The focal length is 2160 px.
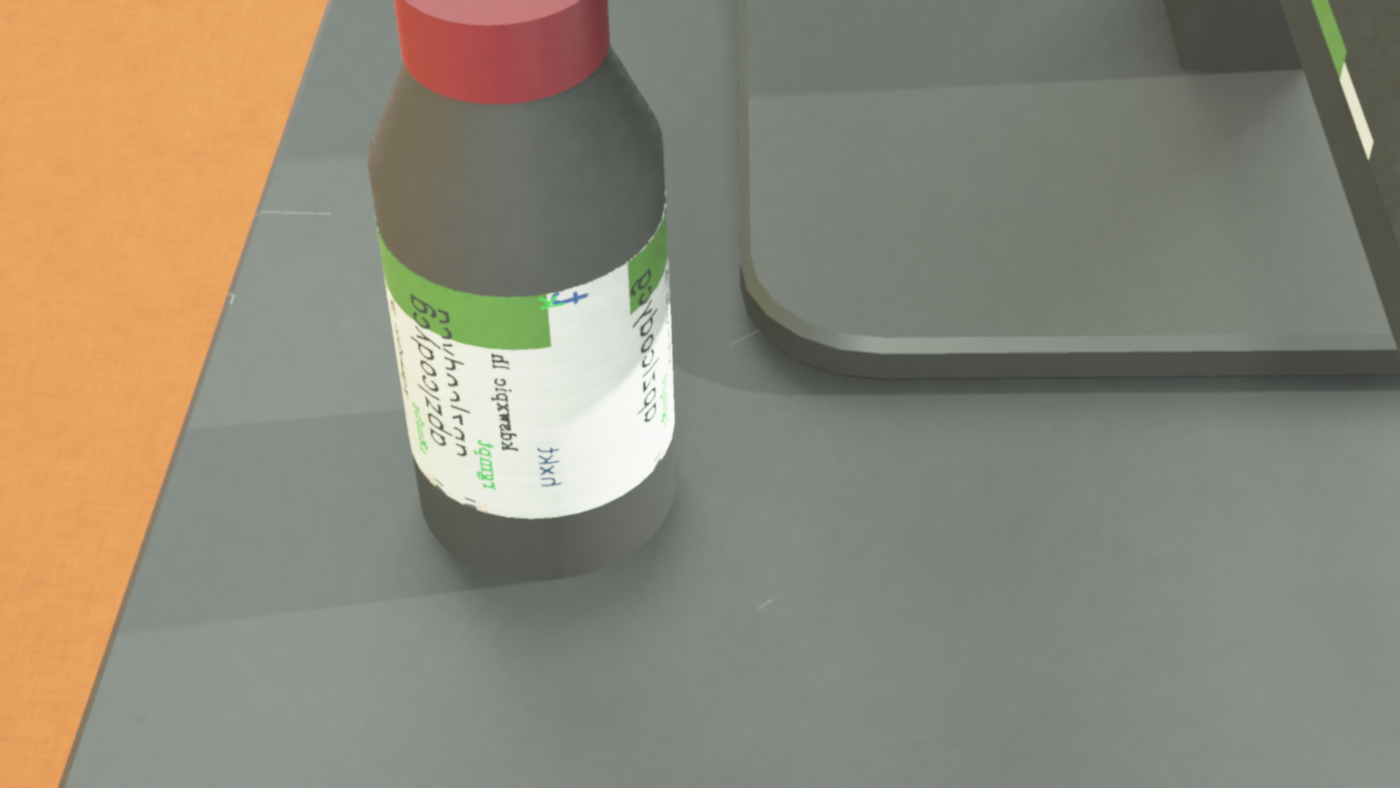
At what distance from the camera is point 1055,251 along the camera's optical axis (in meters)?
0.400

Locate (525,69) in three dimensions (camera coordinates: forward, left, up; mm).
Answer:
(296, 24, 44)

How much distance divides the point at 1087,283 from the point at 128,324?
4.000 ft

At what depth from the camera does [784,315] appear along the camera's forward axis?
0.389 meters

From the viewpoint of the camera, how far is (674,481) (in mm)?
369

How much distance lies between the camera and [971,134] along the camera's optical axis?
42.6 cm

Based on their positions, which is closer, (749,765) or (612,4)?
(749,765)

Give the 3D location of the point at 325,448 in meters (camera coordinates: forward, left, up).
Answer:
(0.380, 0.066, -0.010)

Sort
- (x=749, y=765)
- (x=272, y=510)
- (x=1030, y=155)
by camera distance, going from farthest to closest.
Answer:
(x=1030, y=155) > (x=272, y=510) > (x=749, y=765)

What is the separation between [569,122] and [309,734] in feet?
0.344

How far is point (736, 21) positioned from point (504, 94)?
18.4 cm

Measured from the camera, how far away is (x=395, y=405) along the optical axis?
38.8 centimetres

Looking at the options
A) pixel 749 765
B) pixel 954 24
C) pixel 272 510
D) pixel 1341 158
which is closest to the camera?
pixel 1341 158

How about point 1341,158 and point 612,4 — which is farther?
point 612,4

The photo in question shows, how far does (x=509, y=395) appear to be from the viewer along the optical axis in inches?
12.90

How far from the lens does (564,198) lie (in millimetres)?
306

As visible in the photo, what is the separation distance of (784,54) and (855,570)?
0.135 m

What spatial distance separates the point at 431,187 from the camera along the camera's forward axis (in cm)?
30.7

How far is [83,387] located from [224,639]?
1.174 metres

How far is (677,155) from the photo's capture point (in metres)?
0.440

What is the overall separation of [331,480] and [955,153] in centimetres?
13.8

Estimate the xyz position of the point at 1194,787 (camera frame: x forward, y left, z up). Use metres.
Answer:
(0.324, -0.074, -0.059)

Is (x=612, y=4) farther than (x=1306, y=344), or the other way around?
(x=612, y=4)
